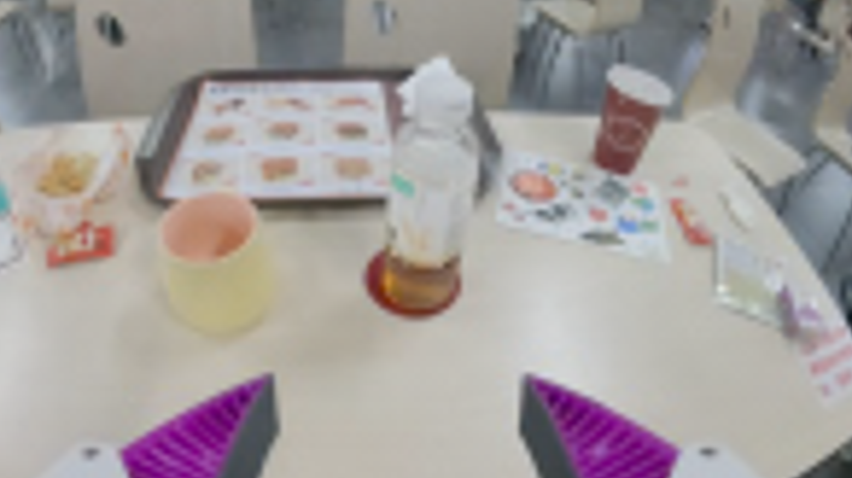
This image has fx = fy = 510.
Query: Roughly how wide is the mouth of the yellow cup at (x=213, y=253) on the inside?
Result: 8 cm.
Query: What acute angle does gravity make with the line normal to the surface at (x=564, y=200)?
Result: 1°.
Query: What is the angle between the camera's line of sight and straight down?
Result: 45°.
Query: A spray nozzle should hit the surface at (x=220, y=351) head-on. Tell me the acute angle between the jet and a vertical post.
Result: 0°.
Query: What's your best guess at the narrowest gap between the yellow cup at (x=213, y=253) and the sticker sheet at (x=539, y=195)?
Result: 26 cm.
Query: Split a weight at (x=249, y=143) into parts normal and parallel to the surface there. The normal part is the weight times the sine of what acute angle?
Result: 90°.
